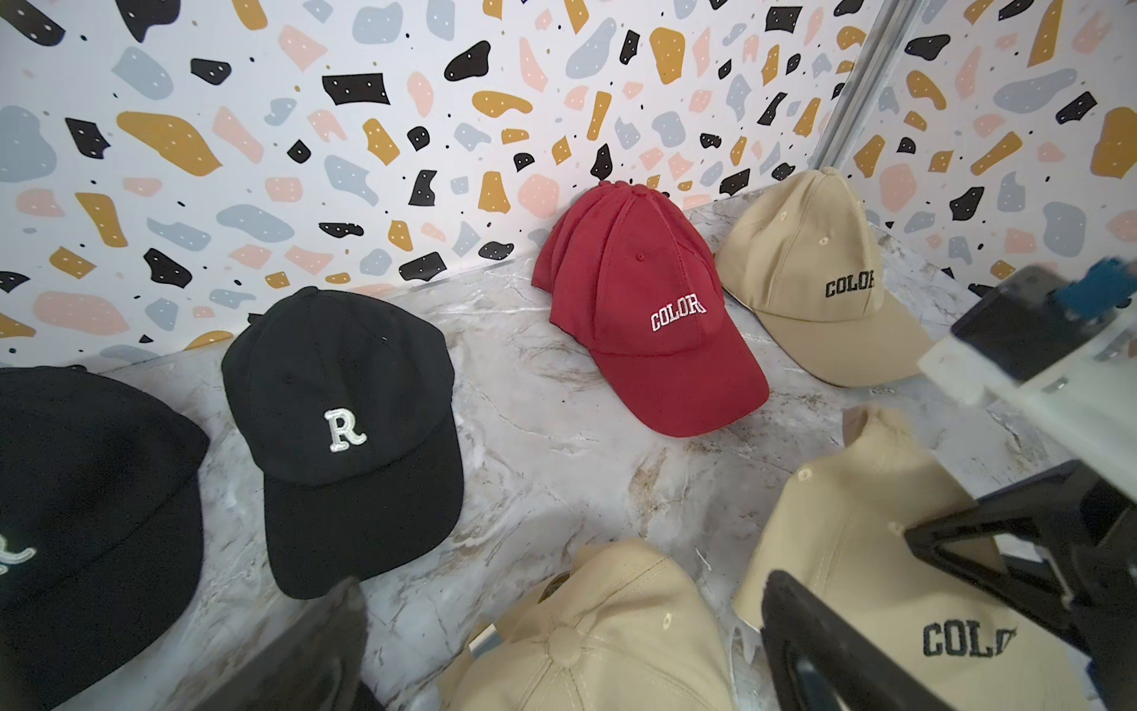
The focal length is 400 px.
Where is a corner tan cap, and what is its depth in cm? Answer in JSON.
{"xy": [799, 255], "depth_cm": 43.8}
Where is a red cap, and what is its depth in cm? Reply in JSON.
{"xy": [625, 262], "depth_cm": 38.3}
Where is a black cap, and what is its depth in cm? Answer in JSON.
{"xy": [337, 371], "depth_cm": 31.4}
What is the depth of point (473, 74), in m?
0.39
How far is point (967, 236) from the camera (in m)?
0.53
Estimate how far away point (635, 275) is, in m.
0.38
